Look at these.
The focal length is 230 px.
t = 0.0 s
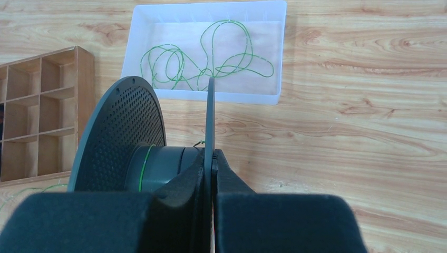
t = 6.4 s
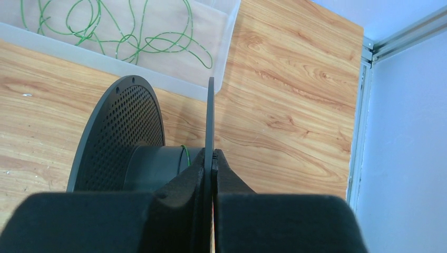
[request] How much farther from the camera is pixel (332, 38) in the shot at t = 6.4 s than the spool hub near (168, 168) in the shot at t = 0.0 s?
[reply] 11.9 inches
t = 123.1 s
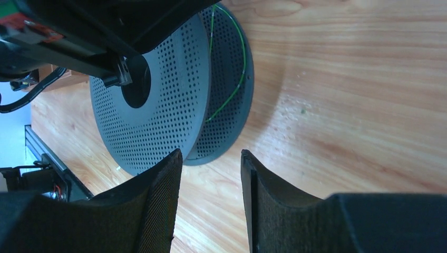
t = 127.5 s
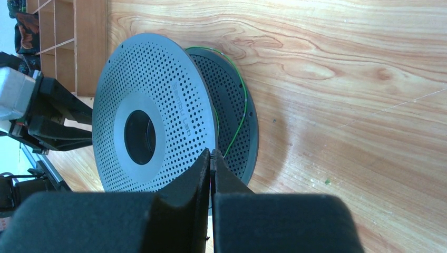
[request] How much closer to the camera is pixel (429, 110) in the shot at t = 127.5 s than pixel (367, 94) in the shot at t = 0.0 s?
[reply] 9.6 inches
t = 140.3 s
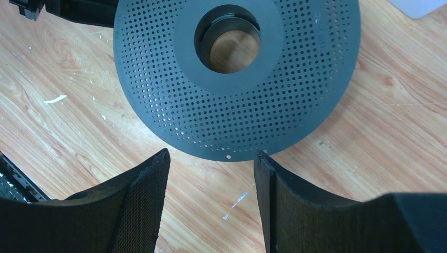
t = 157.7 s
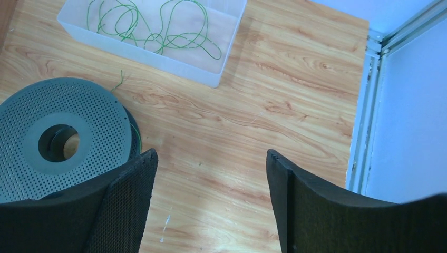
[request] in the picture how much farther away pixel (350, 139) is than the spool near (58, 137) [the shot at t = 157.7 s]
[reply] 3.7 inches
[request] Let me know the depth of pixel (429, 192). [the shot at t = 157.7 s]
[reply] 13.8 inches
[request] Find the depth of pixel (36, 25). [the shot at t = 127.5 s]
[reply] 17.5 inches
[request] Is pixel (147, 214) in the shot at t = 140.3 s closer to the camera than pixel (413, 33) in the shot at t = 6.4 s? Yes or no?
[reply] yes
